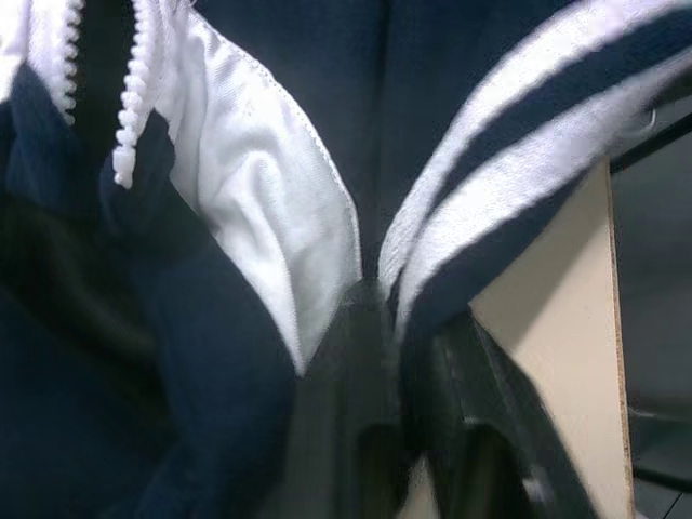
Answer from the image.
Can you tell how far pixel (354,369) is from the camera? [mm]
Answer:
63 mm
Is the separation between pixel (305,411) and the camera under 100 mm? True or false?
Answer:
True
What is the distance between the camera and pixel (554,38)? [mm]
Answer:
66 mm
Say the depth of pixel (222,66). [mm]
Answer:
117 mm
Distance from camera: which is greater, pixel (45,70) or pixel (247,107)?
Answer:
Pixel (247,107)
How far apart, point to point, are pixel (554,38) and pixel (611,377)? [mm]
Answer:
84 mm
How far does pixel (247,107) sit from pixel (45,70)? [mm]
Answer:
45 mm
